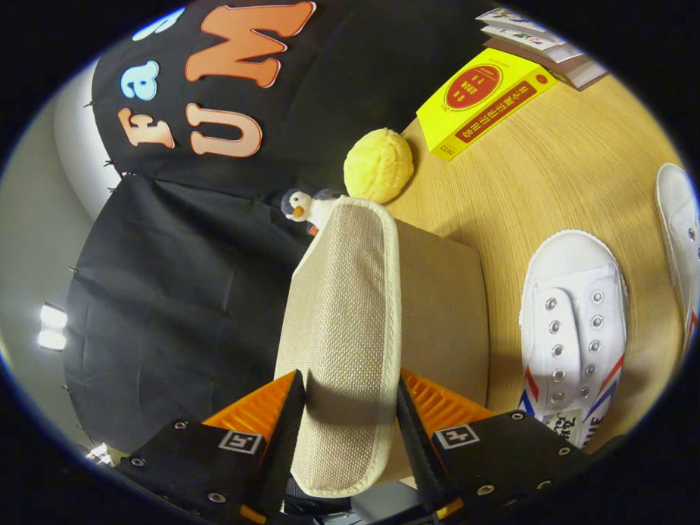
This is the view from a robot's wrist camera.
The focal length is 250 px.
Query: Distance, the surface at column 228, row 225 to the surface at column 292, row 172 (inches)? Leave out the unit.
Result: 16.9
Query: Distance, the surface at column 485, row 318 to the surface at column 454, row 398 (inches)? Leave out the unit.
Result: 5.4
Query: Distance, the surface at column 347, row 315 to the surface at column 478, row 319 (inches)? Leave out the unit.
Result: 5.4
